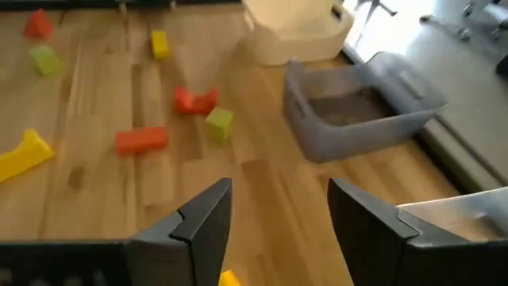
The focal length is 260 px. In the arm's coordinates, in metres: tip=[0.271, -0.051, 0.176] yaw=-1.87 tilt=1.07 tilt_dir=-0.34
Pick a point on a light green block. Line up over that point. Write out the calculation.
Light green block: pixel (219, 119)
Going straight down, the gripper lands: below the image
Error right in the image ~ -0.054 m
Error up in the image ~ 0.200 m
Image right, in the arm's axes = (cos(yaw), sin(yaw)) = (cos(-1.87), sin(-1.87)) = (-0.295, -0.956)
Image up, in the arm's axes = (-sin(yaw), cos(yaw)) = (0.956, -0.295)
Move = error right * image right + error up * image up = -0.054 * (-0.295, -0.956) + 0.200 * (0.956, -0.295) = (0.207, -0.007) m
Target = tip + move = (0.271, -0.051) + (0.207, -0.007) = (0.478, -0.058) m
Distance to move = sqrt(0.207**2 + (-0.007)**2) = 0.207 m
Already lined up (within 0.02 m)? 0.207 >= 0.02, so no
